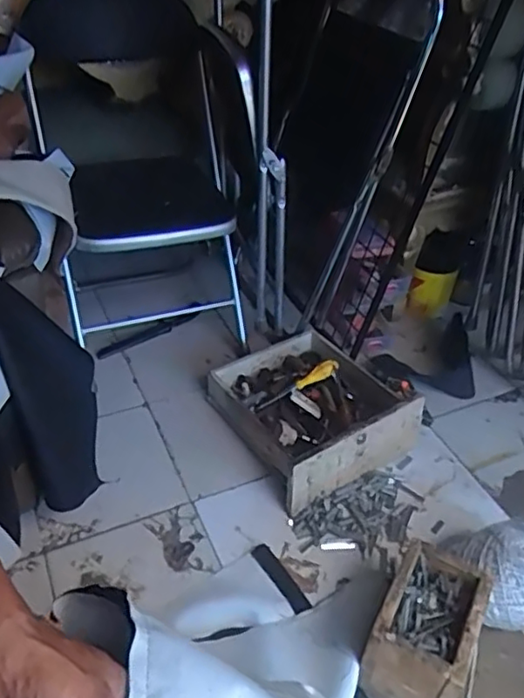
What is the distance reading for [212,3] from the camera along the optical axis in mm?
1402

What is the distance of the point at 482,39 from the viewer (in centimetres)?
113.1

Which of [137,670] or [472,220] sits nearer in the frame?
[137,670]

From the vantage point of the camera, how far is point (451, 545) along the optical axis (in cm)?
118.0

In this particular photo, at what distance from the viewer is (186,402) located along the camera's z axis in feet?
4.804

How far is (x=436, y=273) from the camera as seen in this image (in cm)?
164.9

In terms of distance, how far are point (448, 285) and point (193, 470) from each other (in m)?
0.843

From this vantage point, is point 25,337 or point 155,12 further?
point 155,12

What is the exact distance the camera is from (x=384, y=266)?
1535mm

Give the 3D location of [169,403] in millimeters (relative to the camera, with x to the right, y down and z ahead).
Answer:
(-220, 130, 1463)

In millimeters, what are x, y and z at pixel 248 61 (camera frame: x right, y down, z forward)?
(-27, -556, 1153)

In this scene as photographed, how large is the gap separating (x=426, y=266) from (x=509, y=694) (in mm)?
970

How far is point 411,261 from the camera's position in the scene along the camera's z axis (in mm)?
1567

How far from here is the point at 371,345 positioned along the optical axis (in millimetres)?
1596

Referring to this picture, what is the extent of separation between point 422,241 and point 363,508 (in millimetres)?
676

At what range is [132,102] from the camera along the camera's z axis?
149.0cm

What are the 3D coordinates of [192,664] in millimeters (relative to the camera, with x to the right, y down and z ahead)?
(-50, 223, 449)

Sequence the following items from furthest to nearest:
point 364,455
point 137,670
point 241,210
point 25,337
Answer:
point 241,210 → point 364,455 → point 25,337 → point 137,670

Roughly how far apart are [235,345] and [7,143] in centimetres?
72.5

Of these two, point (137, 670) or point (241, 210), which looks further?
point (241, 210)

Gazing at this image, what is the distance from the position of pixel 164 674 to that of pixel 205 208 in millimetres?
1255

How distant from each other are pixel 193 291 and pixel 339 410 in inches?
23.59

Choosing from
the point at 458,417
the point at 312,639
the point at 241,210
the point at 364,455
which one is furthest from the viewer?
the point at 241,210
